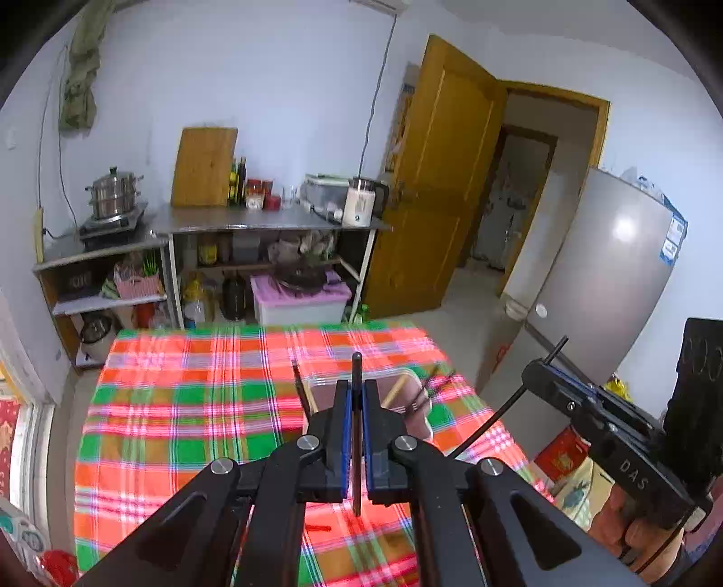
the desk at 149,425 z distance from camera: 318 millimetres
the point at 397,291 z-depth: 1961 millimetres
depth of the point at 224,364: 483 millimetres
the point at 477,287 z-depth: 3029 millimetres
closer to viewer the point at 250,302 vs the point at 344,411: the point at 344,411
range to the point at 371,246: 1535 millimetres
